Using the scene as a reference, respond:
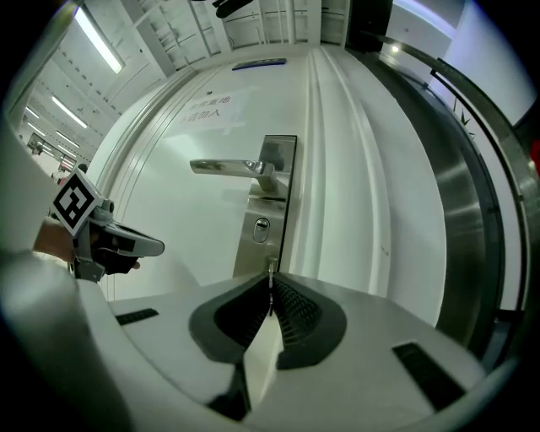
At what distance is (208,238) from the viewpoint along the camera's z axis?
21.5cm

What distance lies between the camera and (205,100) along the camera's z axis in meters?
0.371

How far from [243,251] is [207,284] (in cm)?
9.1

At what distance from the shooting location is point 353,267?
133mm

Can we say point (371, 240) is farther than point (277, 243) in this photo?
No

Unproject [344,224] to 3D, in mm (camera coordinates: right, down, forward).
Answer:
(95, 16, 152)

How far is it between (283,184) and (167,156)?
1.193 ft

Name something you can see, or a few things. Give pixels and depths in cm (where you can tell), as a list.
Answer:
- key (271, 268)
- steel lock plate (272, 207): 20.5 cm
- keyhole (261, 225): 20.1 cm

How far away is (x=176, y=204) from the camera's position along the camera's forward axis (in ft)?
0.807

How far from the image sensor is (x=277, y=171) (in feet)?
0.741

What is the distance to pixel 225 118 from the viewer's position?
30.6 centimetres

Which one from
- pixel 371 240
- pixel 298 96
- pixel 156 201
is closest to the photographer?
pixel 371 240

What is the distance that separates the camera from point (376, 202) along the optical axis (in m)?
0.142

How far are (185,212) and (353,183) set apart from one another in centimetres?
30.9

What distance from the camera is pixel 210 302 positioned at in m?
0.061

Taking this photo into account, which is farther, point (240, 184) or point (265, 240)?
point (240, 184)

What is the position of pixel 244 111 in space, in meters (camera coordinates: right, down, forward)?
(-0.078, -0.287, 0.304)

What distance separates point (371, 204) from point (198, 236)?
28.4 cm
